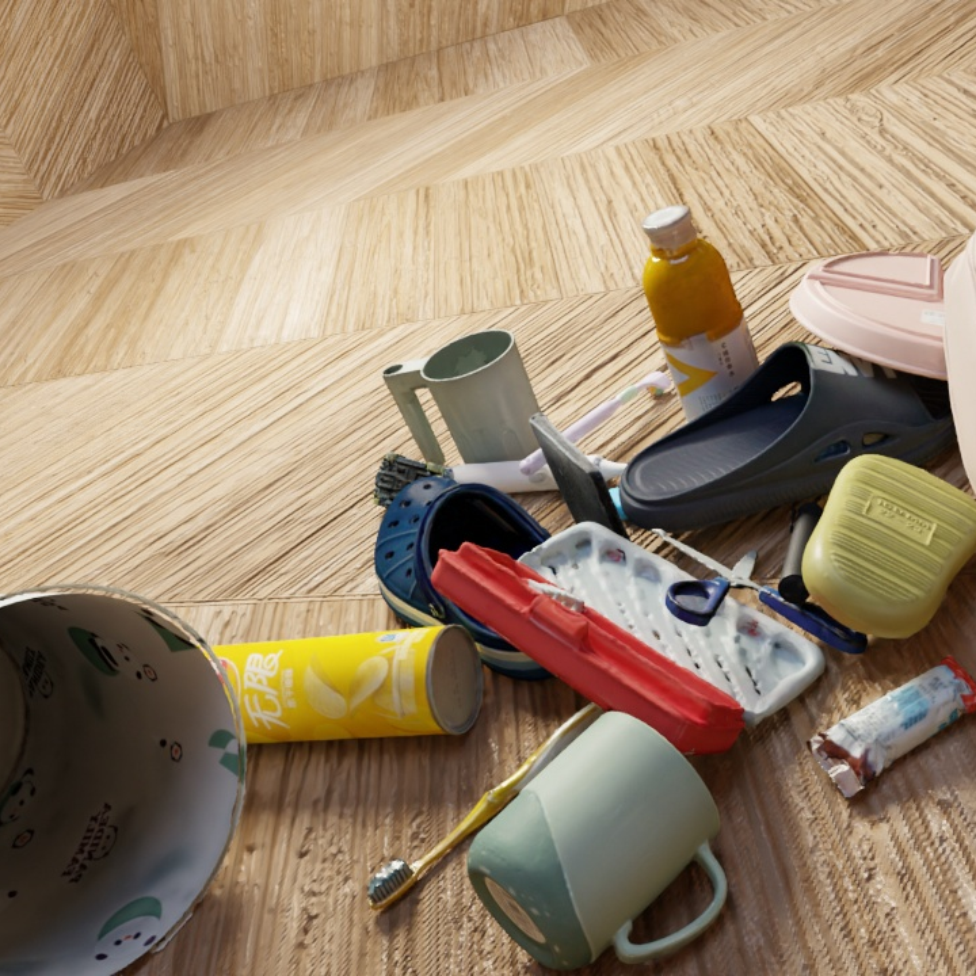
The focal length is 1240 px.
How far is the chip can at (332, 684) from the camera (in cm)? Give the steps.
Opposite edges: (237, 699), (484, 677)
Physical size parallel to the image plane ≈ 16.3 cm
Size in the image = √((484 - 237)² + (699 - 677)²) = 248 px
Distance from the camera = focal length · physical size / size in the image = 1240 · 16.3 / 248 = 81.5 cm
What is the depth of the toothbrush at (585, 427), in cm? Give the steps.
Opposite edges: (519, 469), (670, 376)
Physical size parallel to the image plane ≈ 14.7 cm
Size in the image = √((670 - 519)² + (469 - 376)²) = 177 px
Distance from the camera = focal length · physical size / size in the image = 1240 · 14.7 / 177 = 103.0 cm
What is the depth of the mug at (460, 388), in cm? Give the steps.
Opposite edges: (406, 425), (528, 377)
Physical size parallel to the image plane ≈ 11.2 cm
Size in the image = √((528 - 406)² + (425 - 377)²) = 131 px
Distance from the camera = focal length · physical size / size in the image = 1240 · 11.2 / 131 = 106.0 cm
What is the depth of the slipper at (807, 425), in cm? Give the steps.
Opposite edges: (617, 485), (943, 382)
Physical size parallel to the image plane ≈ 23.9 cm
Size in the image = √((943 - 617)² + (485 - 382)²) = 342 px
Distance from the camera = focal length · physical size / size in the image = 1240 · 23.9 / 342 = 86.7 cm
